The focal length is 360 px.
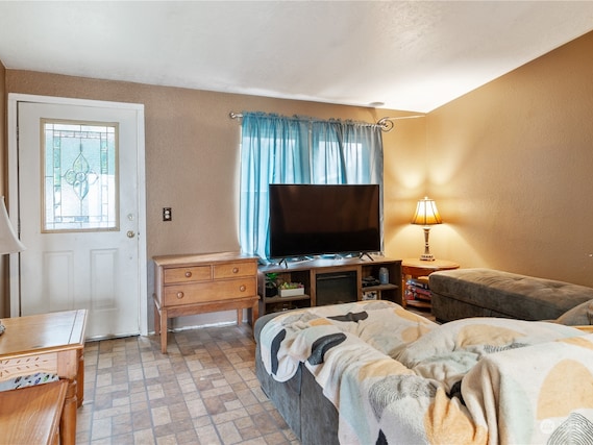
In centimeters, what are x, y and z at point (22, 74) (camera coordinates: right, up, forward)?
(-228, 123, 294)

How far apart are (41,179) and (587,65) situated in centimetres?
452

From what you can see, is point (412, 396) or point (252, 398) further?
point (252, 398)

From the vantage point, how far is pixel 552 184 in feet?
10.6

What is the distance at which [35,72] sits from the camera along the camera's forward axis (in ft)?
9.76

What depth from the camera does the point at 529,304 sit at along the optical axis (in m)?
2.79

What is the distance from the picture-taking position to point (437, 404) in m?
1.02

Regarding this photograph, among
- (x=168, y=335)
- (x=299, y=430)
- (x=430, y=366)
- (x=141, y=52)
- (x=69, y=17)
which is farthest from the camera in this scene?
(x=168, y=335)

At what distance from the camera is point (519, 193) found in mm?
3521

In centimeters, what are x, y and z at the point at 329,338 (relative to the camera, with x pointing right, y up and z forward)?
(14, -49, 153)

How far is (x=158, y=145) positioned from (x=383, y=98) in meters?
2.39

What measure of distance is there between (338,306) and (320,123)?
2299mm

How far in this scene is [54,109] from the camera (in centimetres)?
301

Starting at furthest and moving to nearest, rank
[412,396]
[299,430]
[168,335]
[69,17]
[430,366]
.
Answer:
1. [168,335]
2. [69,17]
3. [299,430]
4. [430,366]
5. [412,396]

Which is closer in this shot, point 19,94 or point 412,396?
point 412,396

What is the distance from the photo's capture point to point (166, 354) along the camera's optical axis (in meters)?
2.91

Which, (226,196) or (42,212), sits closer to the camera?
(42,212)

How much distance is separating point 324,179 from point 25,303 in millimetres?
3020

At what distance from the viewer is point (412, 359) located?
4.79 ft

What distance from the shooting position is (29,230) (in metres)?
2.96

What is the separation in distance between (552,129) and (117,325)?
4227mm

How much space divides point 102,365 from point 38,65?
8.01ft

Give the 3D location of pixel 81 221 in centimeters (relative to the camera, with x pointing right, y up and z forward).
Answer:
(-189, 1, 312)
